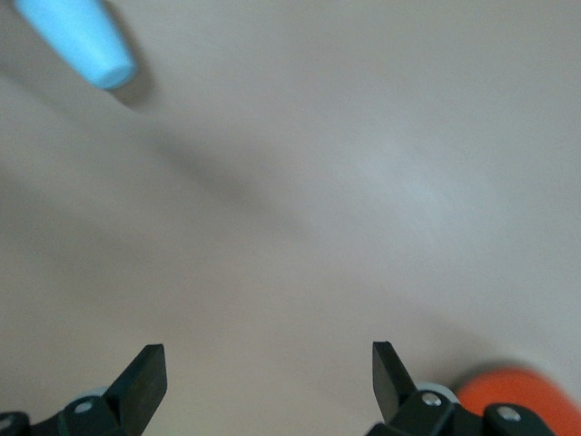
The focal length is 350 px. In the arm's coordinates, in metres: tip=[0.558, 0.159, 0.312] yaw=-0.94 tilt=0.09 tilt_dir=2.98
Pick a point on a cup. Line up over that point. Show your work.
Cup: at (77, 41)
Spot straight below the gripper: (296, 224)
Offset right in the picture: about -0.218 m
Offset up in the picture: about 0.207 m
Picture right, in the arm's axes = (cos(yaw), sin(yaw)) = (cos(-0.94), sin(-0.94)) = (0.590, -0.808)
Picture up, in the arm's axes = (-sin(yaw), cos(yaw)) = (0.808, 0.590)
Move = offset right * picture right + offset up * picture up = -0.218 * (0.590, -0.808) + 0.207 * (0.808, 0.590) = (0.039, 0.298) m
Goal = tip + move = (0.558, 0.159) + (0.039, 0.298) = (0.597, 0.457) m
Distance to move = sqrt(0.039^2 + 0.298^2) = 0.301 m
Lined up before the move (within 0.02 m)? 0.301 >= 0.02, so no
